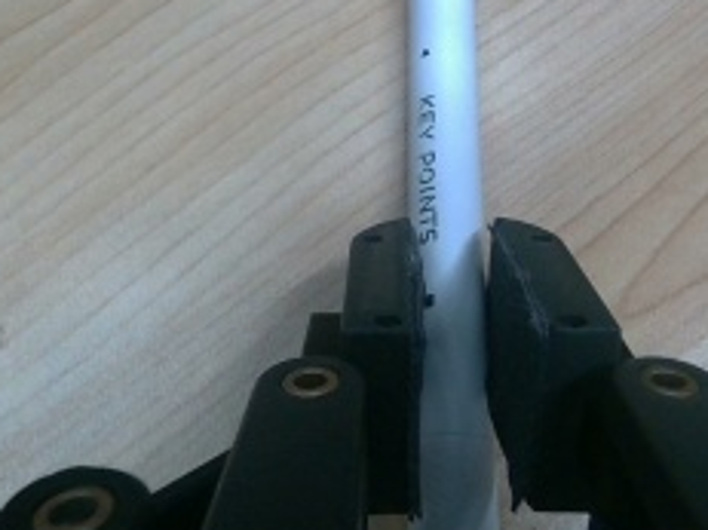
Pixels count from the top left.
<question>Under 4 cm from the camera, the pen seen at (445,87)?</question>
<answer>No.</answer>
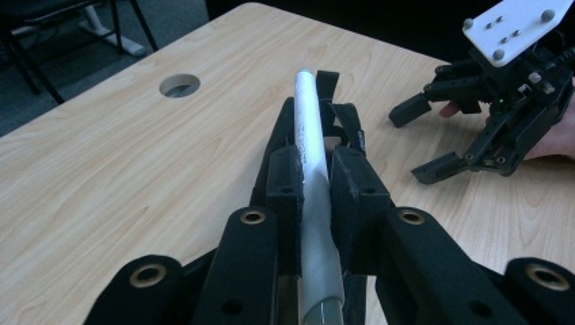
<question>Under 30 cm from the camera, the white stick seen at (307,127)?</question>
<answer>Yes.</answer>
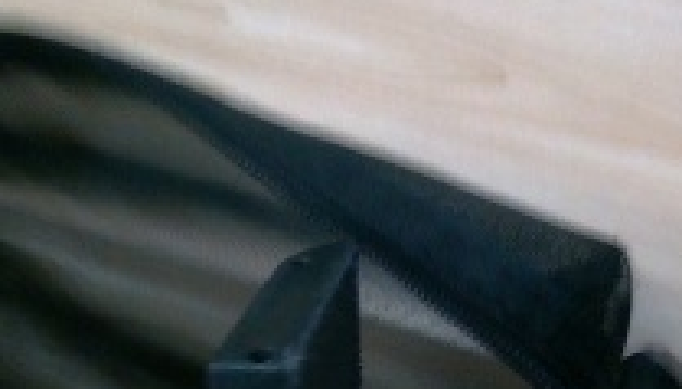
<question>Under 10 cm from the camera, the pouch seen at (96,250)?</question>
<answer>No.</answer>
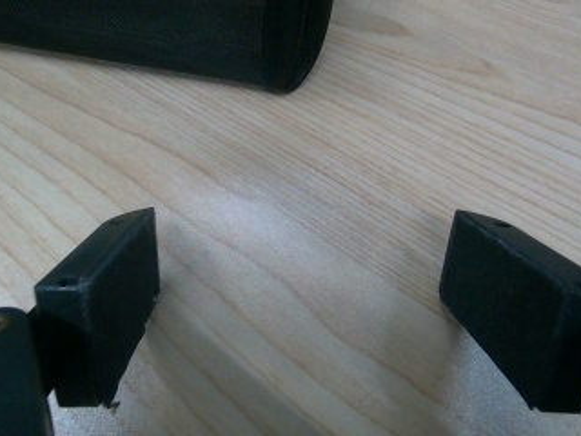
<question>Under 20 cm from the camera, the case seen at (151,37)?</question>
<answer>Yes.</answer>
